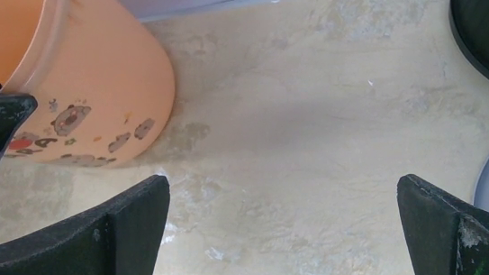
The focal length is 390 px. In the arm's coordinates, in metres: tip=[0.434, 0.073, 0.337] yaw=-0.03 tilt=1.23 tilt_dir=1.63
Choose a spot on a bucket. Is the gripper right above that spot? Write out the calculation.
Bucket: at (10, 20)
Where the gripper would land: (353, 241)
Gap right in the picture ≈ -0.353 m
Gap up in the picture ≈ 0.235 m
Picture right, in the arm's axes = (cos(yaw), sin(yaw)) = (cos(-0.03), sin(-0.03)) = (1.000, -0.030)
Picture up, in the arm's axes = (-sin(yaw), cos(yaw)) = (0.030, 1.000)
Move = gap right * picture right + gap up * picture up = -0.353 * (1.000, -0.030) + 0.235 * (0.030, 1.000) = (-0.346, 0.246) m
New position = tip + move = (0.434, 0.073) + (-0.346, 0.246) = (0.088, 0.319) m
Length of the move = sqrt((-0.346)^2 + 0.246^2) = 0.425 m
Lined up (within 0.02 m)? 0.425 >= 0.02, so no
